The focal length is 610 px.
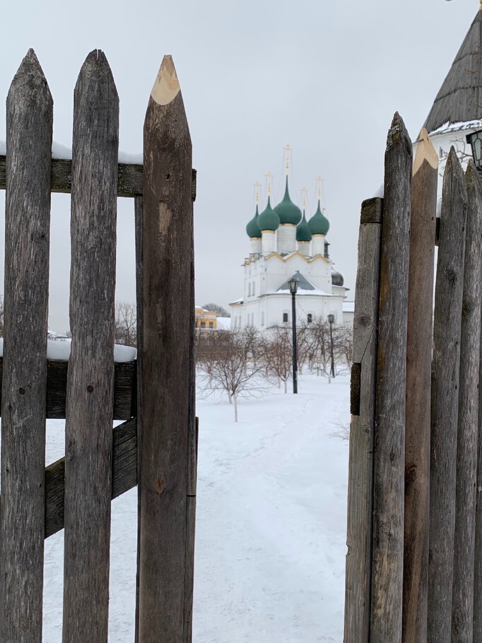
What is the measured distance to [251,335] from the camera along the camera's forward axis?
1067 inches

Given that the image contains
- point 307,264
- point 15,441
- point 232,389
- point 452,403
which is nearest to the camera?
point 15,441

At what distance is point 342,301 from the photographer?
5228cm

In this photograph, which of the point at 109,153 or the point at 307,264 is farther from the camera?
the point at 307,264

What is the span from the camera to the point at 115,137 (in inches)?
61.4

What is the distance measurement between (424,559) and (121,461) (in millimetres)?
962

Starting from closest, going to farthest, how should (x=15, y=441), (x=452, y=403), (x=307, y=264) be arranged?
(x=15, y=441), (x=452, y=403), (x=307, y=264)

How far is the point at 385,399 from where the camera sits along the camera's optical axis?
67.9 inches

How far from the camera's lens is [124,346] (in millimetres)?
1694

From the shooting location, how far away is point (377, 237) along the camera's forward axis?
1757 mm

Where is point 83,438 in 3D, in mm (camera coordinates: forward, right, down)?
(1560, -399, 298)

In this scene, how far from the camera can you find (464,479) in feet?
6.41

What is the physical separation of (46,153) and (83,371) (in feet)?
1.77

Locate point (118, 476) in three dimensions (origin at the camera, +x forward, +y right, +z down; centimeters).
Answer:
(161, -32, 41)

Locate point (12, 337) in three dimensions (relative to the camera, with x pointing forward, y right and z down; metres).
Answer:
(1.53, -0.56, 0.04)

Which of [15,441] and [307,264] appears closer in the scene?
[15,441]

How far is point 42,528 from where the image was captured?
5.08 ft

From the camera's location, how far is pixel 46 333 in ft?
5.15

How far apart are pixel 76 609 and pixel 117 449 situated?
0.41m

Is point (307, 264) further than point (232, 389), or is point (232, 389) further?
point (307, 264)

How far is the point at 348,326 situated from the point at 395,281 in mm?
43220

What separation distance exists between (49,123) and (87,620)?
1.24m

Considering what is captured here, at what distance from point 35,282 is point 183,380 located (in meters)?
0.44
